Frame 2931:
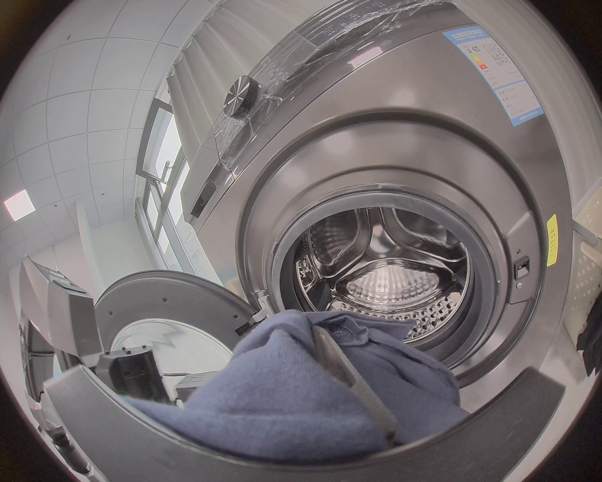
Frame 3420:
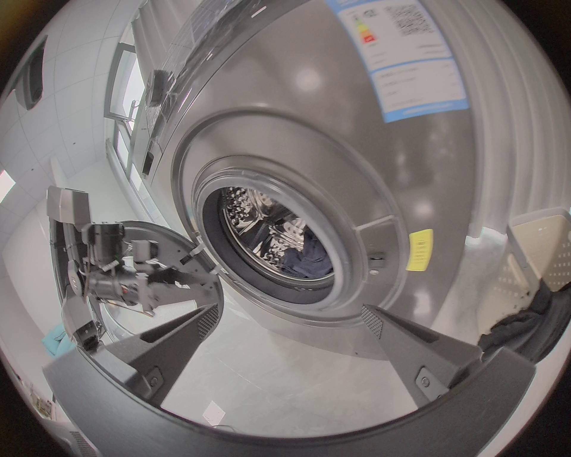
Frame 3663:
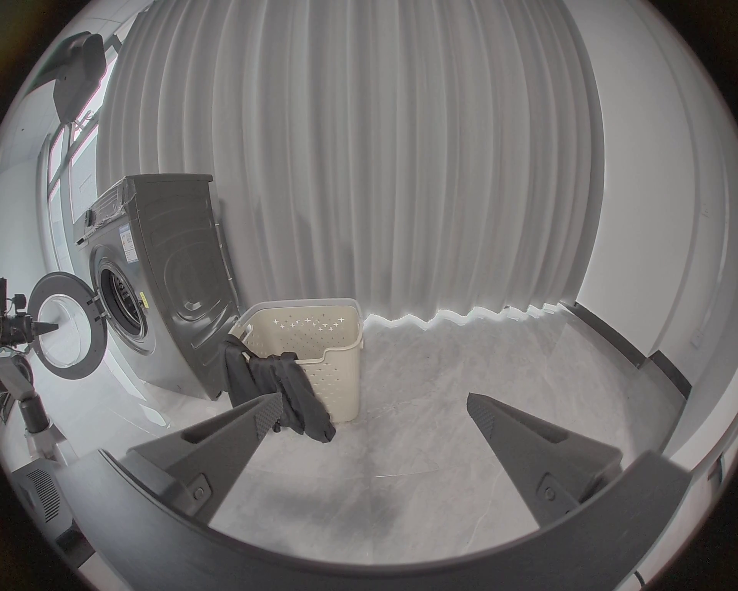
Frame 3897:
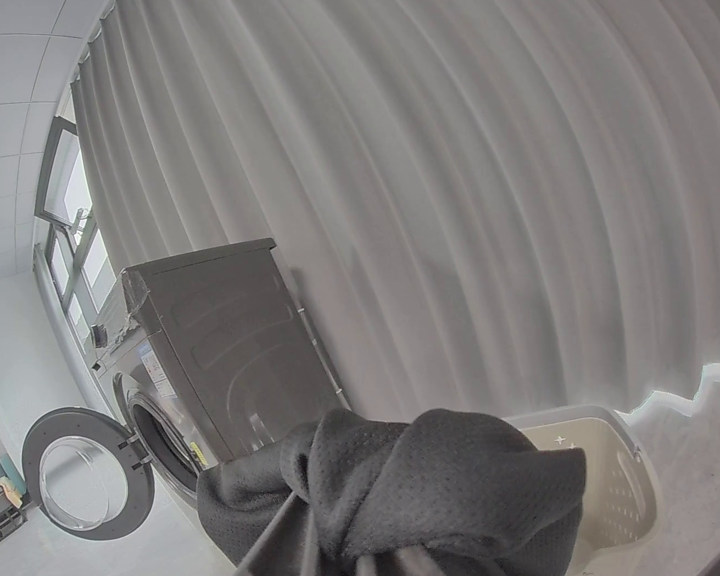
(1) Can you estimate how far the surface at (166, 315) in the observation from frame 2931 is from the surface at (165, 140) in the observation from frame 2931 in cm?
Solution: 249.1
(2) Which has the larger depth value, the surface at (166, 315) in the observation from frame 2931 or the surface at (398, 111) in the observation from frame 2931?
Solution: surface at (166, 315) in the observation from frame 2931
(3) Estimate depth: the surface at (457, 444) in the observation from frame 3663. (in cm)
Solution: 51.0
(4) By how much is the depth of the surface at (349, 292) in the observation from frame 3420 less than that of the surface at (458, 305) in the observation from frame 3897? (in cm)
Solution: 54.4
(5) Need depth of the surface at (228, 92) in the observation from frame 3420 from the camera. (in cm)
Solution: 11.4
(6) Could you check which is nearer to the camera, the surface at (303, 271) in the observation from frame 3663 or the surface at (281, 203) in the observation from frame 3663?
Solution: surface at (281, 203) in the observation from frame 3663
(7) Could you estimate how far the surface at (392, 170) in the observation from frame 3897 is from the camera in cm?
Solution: 74.9
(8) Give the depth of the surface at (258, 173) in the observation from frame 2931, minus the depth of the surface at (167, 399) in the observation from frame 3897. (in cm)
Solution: -21.9
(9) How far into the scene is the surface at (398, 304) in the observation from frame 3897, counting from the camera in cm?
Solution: 81.2
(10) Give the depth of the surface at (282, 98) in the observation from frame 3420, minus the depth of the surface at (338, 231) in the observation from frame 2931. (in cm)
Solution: -38.7
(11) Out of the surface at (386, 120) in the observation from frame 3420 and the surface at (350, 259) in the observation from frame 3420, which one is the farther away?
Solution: surface at (350, 259) in the observation from frame 3420
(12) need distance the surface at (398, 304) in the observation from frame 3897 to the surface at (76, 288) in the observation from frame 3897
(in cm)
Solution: 345.8
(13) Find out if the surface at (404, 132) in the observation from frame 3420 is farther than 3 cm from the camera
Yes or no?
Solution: Yes
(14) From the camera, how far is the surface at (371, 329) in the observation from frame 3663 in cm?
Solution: 109.9
